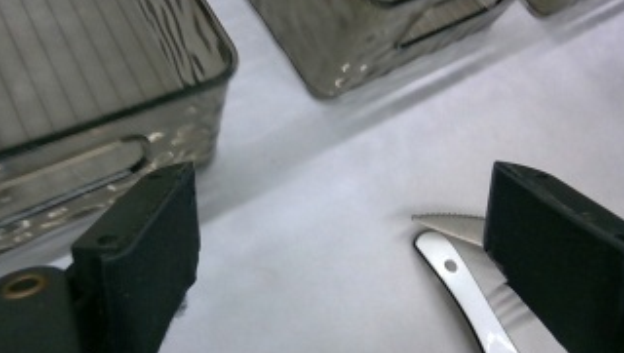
Tell me how far into the scene pixel (x=529, y=160) sits, measured from the camera. Report lengths in inches. No need to be exact.

10

Tell me how far into the scene pixel (x=560, y=254) sits, measured from the camera. Report lengths in inches. No need to be exact.

3

Tell me how far into the scene pixel (x=550, y=94) sits, measured from the camera. Report lengths in inches. No need to be exact.

11

Tell me how far into the scene pixel (x=153, y=348) sits, measured from the camera. Report lengths in inches. No need to be exact.

3

